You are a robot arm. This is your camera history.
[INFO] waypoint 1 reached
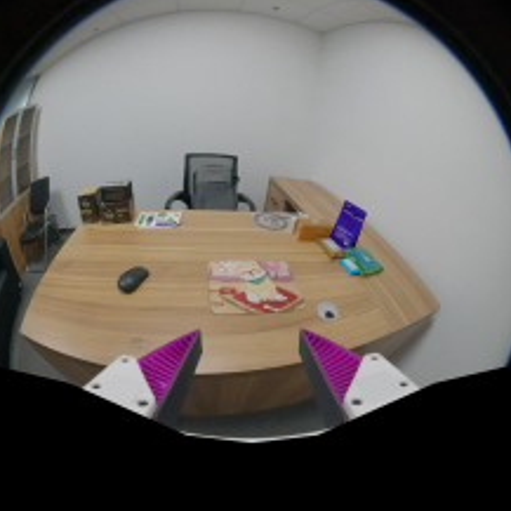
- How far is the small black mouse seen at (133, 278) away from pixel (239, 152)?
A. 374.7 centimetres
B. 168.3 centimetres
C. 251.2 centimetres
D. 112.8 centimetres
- B
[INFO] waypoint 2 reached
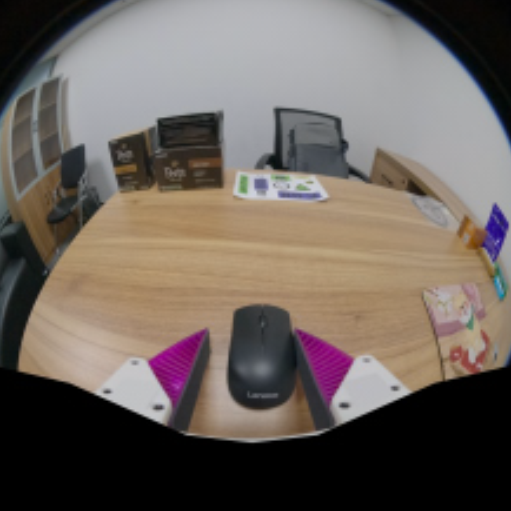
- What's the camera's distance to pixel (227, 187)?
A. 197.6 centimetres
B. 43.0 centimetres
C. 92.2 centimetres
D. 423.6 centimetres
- B
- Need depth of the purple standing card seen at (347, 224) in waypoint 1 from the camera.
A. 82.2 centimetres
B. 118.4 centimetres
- A
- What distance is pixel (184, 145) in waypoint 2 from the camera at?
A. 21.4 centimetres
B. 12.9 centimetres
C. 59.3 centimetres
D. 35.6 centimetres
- D
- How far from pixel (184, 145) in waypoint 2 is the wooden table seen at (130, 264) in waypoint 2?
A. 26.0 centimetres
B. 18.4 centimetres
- A
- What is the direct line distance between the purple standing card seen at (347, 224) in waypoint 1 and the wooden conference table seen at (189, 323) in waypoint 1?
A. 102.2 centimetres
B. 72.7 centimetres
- B
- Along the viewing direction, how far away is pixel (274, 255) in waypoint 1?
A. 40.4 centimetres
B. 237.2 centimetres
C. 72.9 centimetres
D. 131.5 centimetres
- C
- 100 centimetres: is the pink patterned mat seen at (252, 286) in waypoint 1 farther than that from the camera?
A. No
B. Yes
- A
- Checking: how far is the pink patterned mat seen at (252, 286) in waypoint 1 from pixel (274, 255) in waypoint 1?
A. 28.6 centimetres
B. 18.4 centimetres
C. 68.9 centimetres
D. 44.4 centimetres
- B
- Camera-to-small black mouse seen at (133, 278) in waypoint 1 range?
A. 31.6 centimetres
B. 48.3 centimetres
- B
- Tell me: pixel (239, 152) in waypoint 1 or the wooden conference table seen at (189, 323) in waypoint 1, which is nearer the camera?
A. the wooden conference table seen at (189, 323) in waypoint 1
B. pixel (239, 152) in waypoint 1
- A
